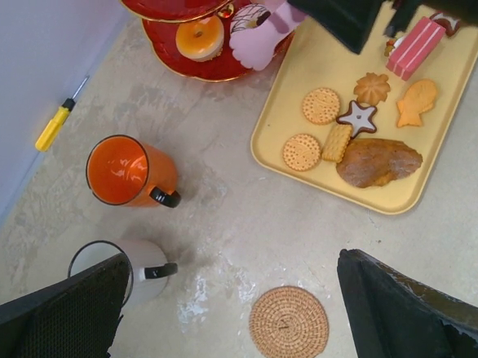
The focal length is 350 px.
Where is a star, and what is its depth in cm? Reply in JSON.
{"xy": [359, 116], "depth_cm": 43.9}
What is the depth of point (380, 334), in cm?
10.4
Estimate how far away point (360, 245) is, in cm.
43.4
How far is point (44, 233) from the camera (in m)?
0.544
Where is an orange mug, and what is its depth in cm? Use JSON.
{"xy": [130, 170], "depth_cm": 48.1}
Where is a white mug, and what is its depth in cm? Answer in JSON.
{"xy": [152, 268], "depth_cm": 40.4}
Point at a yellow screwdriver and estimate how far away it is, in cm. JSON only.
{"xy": [44, 142], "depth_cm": 55.9}
